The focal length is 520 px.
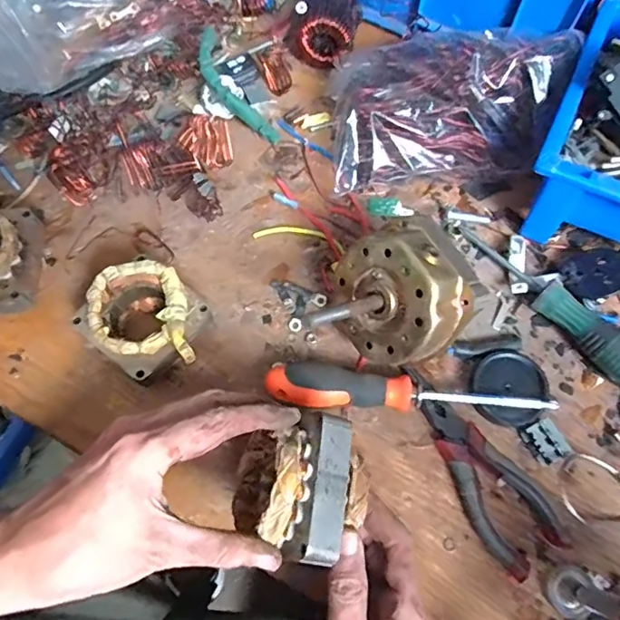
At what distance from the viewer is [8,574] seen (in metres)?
0.254

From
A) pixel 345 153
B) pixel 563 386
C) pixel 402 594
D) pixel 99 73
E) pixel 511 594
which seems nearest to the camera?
pixel 402 594

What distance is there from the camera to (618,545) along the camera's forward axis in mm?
343

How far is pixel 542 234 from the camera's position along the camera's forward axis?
1.390ft

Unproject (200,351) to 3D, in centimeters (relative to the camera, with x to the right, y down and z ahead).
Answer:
(-8.5, 3.2, 39.9)

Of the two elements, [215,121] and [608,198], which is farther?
[215,121]

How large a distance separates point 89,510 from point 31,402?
165 mm

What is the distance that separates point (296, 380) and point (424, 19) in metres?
0.385

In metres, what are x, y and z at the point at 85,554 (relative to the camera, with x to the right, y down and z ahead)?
(-0.112, 0.122, 0.257)

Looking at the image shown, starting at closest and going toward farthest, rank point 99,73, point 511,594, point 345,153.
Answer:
point 511,594 < point 345,153 < point 99,73

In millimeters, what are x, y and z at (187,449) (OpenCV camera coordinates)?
(-64, 73, 270)

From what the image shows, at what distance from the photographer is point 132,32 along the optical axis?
480 mm

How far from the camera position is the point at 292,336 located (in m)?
0.403

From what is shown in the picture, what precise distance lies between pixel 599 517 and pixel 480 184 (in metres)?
0.279

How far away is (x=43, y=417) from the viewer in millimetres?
380

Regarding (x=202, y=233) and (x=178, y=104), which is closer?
(x=202, y=233)

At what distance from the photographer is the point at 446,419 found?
365 millimetres

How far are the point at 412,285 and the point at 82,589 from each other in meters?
0.246

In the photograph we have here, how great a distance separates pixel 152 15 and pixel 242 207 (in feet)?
0.674

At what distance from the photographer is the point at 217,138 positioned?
17.79 inches

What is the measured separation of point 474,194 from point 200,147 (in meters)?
0.247

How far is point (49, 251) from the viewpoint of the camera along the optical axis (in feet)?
1.415

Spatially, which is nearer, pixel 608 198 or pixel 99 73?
pixel 608 198
